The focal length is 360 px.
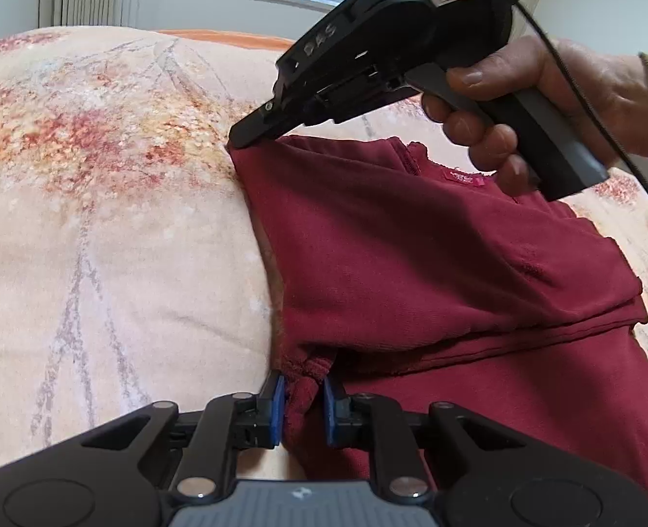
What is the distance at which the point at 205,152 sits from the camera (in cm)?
20.8

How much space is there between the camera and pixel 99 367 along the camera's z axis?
11.4 centimetres

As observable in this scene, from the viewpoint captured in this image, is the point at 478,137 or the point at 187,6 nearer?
the point at 478,137

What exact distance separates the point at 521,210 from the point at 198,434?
31.2 centimetres

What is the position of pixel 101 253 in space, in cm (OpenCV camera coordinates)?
(-10.2, -0.6, 14.5)

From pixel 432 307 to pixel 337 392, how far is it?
0.281 ft

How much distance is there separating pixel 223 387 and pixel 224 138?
0.164 m

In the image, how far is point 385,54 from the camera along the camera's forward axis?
0.549ft

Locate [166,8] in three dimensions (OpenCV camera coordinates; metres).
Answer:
(-0.884, -1.528, 1.591)

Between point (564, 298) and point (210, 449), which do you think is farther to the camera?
point (564, 298)

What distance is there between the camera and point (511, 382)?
0.630 feet

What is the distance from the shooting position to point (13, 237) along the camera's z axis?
5.10 inches

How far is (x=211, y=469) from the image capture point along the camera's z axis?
0.196 feet

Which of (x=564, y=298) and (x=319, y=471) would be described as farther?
(x=564, y=298)

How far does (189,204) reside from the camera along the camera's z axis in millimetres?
179

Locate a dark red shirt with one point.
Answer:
(421, 259)

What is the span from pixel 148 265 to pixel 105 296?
0.025 metres

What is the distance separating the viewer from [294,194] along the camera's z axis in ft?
0.638
